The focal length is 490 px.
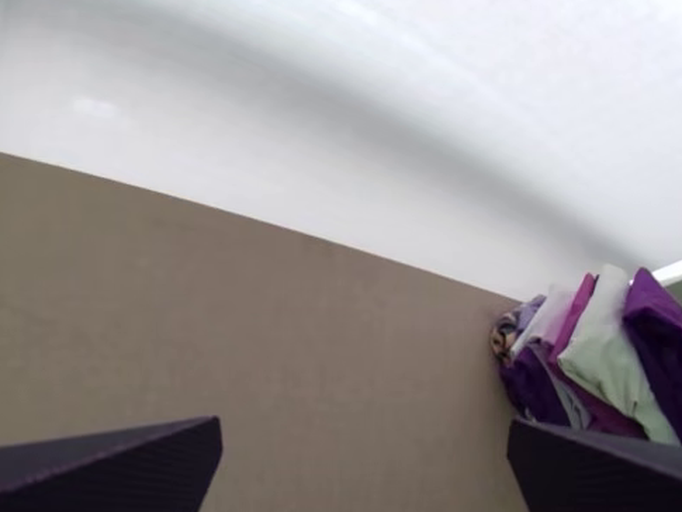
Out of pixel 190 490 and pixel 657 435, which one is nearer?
pixel 190 490

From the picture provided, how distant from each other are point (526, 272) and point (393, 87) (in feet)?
1.613

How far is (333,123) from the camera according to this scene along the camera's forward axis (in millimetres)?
496

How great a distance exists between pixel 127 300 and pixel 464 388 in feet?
1.417

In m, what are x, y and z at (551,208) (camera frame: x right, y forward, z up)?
(0.327, 0.707, 0.079)

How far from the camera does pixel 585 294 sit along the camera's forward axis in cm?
60.2

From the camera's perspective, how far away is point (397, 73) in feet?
1.445

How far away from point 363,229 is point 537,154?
0.248 meters

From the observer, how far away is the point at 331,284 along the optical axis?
53.4 cm

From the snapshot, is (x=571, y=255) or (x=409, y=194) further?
(x=571, y=255)

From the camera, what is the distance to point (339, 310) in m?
0.527

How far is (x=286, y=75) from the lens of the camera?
0.429m

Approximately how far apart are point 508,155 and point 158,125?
0.410 m

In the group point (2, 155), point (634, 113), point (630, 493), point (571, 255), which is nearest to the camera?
point (630, 493)

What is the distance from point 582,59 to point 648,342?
34.9 centimetres

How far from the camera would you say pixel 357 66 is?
1.407 ft

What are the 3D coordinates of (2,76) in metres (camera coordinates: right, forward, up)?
(-0.321, 0.356, 0.180)

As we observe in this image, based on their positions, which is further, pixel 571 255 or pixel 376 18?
pixel 571 255

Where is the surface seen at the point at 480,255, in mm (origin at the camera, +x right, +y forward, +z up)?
(219, 745, 3)

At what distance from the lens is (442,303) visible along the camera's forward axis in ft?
2.103

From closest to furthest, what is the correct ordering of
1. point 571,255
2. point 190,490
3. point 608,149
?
point 190,490, point 608,149, point 571,255

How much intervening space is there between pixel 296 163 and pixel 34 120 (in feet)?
0.948

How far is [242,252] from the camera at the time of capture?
0.480 m
